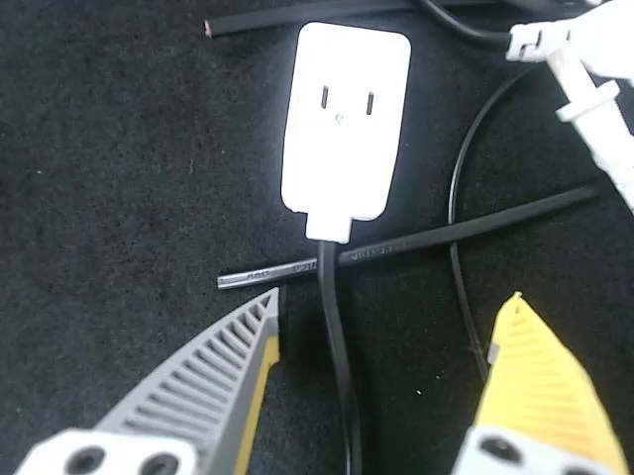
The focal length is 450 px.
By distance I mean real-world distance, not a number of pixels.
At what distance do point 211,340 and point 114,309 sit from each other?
0.046 metres

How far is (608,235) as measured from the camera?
136 millimetres

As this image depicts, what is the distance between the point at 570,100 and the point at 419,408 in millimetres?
98

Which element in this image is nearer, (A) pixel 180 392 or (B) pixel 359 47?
(A) pixel 180 392

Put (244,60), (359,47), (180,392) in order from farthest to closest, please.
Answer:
(244,60) → (359,47) → (180,392)

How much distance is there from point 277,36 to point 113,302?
9.5 centimetres

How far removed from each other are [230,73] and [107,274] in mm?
71

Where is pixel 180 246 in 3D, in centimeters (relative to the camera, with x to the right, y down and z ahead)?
(-3.8, 0.4, 13.5)

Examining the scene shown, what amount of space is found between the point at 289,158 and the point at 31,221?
81 millimetres

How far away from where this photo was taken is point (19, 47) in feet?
0.457

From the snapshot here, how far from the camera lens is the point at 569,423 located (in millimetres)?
82

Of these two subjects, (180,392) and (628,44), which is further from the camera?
(628,44)

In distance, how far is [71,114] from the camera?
0.452 ft

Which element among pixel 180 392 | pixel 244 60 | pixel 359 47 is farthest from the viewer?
pixel 244 60

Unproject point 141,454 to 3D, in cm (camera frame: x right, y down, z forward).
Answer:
(-2.5, 3.4, 7.0)

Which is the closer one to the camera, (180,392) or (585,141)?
(180,392)

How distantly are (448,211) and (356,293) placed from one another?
0.123 feet

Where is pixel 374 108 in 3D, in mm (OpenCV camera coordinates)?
(18, -33, 119)

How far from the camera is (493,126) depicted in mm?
139

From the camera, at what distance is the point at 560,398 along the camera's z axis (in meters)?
0.088

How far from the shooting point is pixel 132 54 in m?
0.139

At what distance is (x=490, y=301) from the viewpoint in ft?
0.441

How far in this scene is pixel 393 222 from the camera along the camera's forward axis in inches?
5.37
